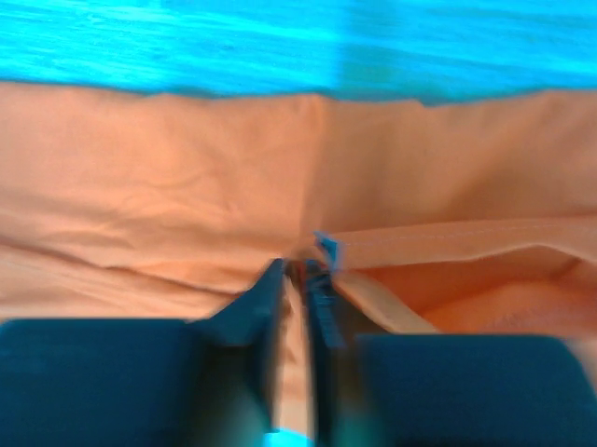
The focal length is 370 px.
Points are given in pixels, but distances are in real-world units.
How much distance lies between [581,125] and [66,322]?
0.541 ft

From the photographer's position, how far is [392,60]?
143mm

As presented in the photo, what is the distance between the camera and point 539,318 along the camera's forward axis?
0.536 ft

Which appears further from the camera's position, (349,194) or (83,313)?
(83,313)

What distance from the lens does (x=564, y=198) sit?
0.470 feet

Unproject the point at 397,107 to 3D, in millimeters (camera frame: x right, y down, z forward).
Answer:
(40, -47, 149)

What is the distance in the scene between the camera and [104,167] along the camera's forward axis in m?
0.207

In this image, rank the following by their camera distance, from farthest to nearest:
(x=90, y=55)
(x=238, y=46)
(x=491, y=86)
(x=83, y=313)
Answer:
(x=83, y=313)
(x=90, y=55)
(x=238, y=46)
(x=491, y=86)

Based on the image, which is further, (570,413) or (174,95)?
(174,95)

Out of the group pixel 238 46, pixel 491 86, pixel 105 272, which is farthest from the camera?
pixel 105 272

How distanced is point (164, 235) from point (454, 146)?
15.9 centimetres

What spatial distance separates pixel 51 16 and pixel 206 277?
0.156 metres

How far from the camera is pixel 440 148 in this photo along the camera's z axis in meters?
0.148

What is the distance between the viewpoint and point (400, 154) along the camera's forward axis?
0.154 m

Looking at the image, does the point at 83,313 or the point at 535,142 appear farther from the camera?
the point at 83,313

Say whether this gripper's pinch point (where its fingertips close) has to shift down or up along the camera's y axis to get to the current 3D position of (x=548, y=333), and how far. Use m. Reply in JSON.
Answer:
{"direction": "down", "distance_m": 0.032}

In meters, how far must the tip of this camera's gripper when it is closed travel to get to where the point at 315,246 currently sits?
0.031

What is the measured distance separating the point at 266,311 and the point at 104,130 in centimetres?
16.1

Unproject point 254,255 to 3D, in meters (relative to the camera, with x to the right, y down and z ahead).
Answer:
(-0.024, 0.017, 0.193)

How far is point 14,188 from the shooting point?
0.240 meters

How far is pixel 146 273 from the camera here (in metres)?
0.231

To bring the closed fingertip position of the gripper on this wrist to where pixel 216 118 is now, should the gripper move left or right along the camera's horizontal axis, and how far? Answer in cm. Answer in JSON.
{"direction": "left", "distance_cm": 3.7}

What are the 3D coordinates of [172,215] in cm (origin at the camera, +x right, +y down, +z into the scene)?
(-7.1, -0.4, 20.3)

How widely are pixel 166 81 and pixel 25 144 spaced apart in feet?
0.373

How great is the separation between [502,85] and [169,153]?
0.507 ft

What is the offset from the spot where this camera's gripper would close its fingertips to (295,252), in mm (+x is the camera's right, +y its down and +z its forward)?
(0, -3, 35)

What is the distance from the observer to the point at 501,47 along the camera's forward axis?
0.130 meters
